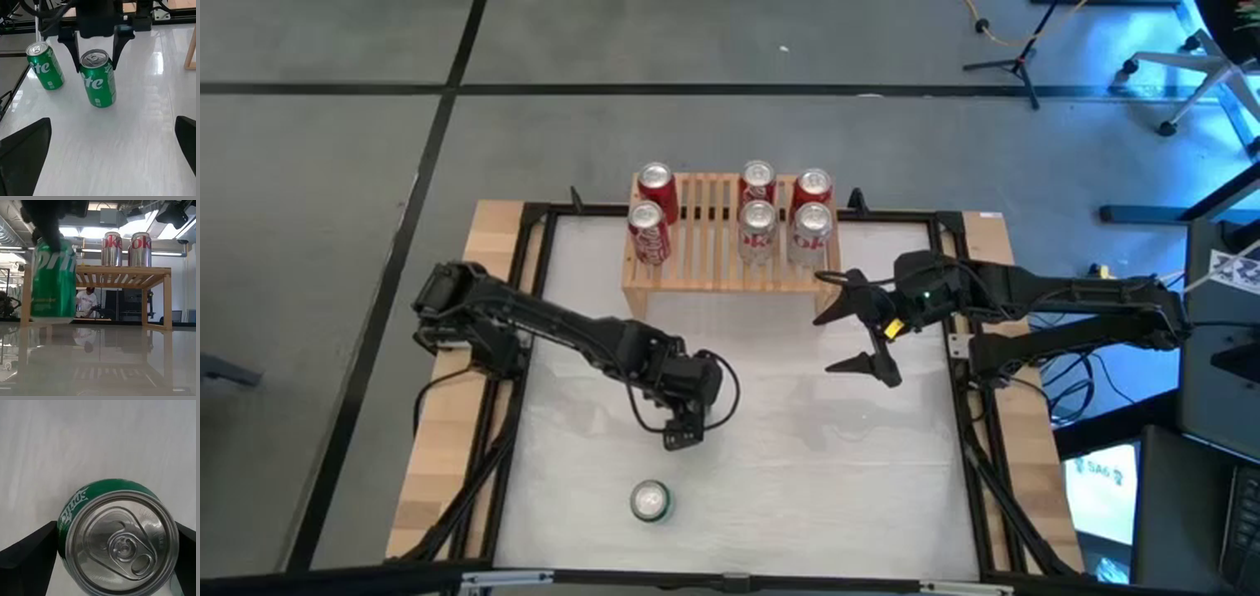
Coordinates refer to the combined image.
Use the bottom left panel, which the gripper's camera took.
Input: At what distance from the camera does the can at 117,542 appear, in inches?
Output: 3.5
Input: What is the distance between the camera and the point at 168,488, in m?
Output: 0.240
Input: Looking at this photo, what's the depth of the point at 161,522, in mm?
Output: 91
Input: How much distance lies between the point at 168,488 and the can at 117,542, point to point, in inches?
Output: 7.0
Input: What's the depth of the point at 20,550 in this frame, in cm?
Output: 6.6
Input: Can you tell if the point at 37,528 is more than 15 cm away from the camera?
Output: Yes.
